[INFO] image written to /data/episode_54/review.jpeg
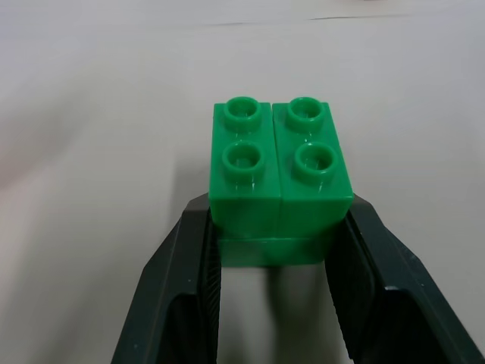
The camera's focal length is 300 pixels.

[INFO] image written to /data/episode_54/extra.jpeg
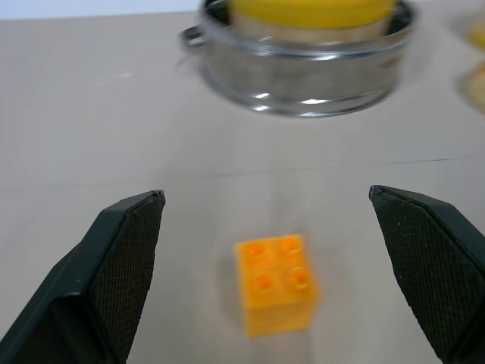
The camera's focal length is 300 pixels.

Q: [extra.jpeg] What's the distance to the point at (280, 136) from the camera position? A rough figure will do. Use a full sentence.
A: From the look of it, the point at (280, 136) is 26 cm from the camera.
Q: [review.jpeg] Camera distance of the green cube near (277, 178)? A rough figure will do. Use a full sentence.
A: The green cube near (277, 178) lies at roughly 7 cm from the camera.
